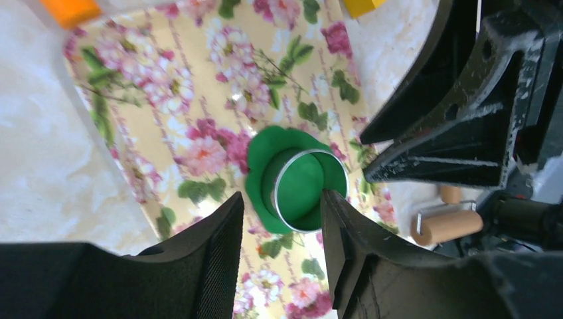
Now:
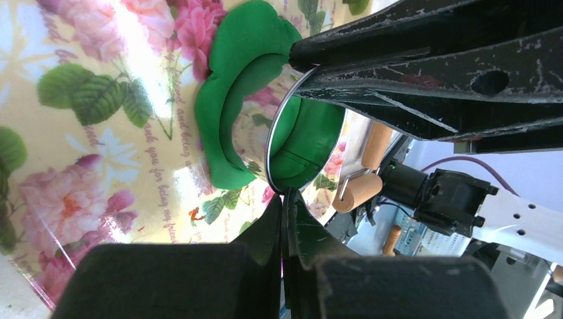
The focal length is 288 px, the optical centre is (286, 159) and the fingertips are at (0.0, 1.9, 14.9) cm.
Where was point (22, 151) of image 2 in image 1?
[174, 216]
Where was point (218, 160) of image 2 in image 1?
[266, 215]
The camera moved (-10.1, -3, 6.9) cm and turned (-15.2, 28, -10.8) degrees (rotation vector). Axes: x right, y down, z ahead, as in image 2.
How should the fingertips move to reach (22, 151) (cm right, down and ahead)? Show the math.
Match in image 1: (174, 216)
Lens distortion: small
Corrected for the turn = (174, 216) rotated by (15.2, -28, 10.8) degrees = (-51, 97)
Shift in x = -51 - 22 = -73 px
Pixels from centre = -51 - 286 = -337 px
Depth = (focal length * move right - pixels from centre * move ahead) / shift = (288 * (-10.1) - (-337) * 6.9) / (-73) = (-2908.8 - (-2325.3)) / (-73) = -583.5 / (-73) = 8.0 cm
Right of the camera = (x - centre x) * depth / focal length = (22 - 286) * 8.0 / 288 = -7.3 cm
Down from the camera = (y - centre y) * depth / focal length = (151 - 159) * 8.0 / 288 = -0.2 cm
Offset = (right, down, depth) - fingertips = (-7.3, -0.2, 8.0) - (0.0, 1.9, 14.9) = (-7.3, -2.1, -6.9) cm
If I closed now, would that point be between the fingertips? no
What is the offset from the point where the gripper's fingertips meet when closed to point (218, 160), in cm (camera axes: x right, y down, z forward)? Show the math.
Match in image 1: (266, 215)
Lens distortion: small
Corrected for the turn = (266, 215) rotated by (15.2, -28, 10.8) degrees = (103, 119)
Shift in x = 103 - 218 = -115 px
Pixels from centre = 103 - 286 = -183 px
Depth = (focal length * move right - pixels from centre * move ahead) / shift = (288 * (-10.1) - (-183) * 6.9) / (-115) = (-2908.8 - (-1262.7)) / (-115) = -1646.1 / (-115) = 14.3 cm
Right of the camera = (x - centre x) * depth / focal length = (218 - 286) * 14.3 / 288 = -3.4 cm
Down from the camera = (y - centre y) * depth / focal length = (160 - 159) * 14.3 / 288 = 0.0 cm
Offset = (right, down, depth) - fingertips = (-3.4, 0.0, 14.3) - (0.0, 1.9, 14.9) = (-3.4, -1.9, -0.6) cm
If I closed now, would that point be between the fingertips? maybe
